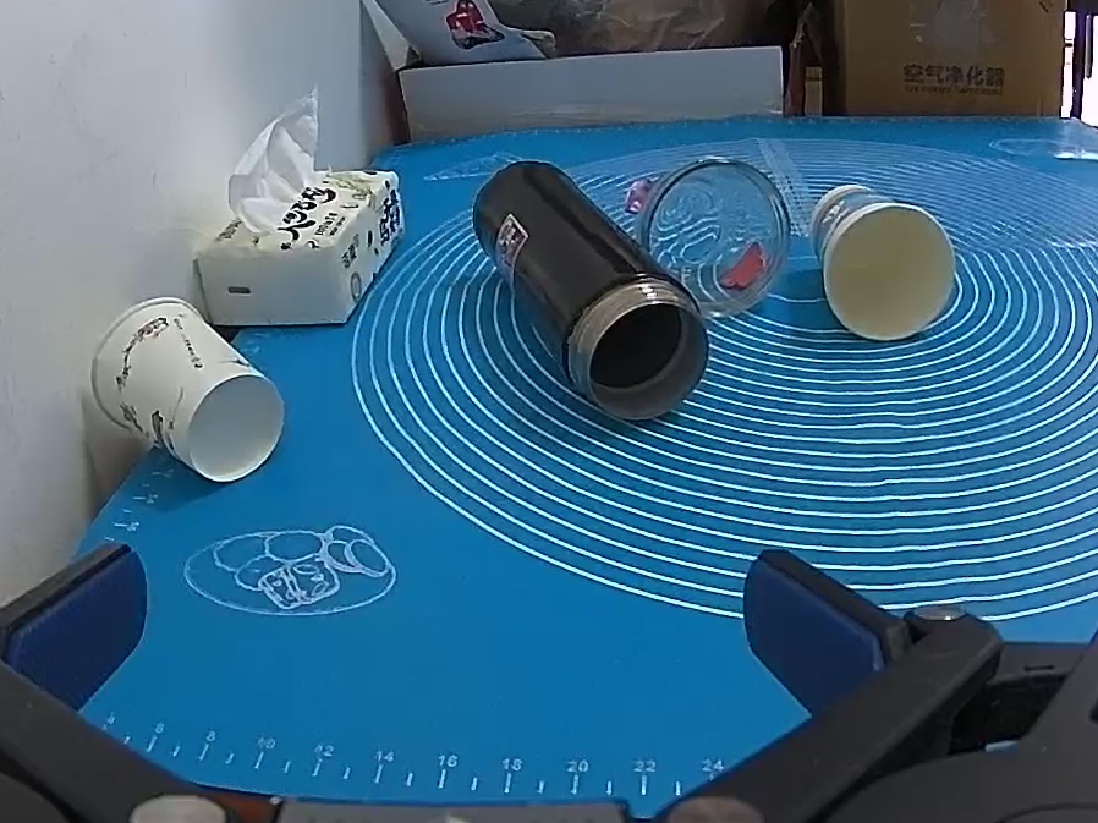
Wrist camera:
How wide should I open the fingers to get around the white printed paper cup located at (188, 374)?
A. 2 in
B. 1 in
A
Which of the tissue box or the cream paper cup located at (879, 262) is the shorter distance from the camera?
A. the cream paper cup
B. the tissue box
A
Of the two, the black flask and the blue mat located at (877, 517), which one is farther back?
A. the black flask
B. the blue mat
A
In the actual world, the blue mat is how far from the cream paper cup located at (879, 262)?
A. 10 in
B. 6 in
B
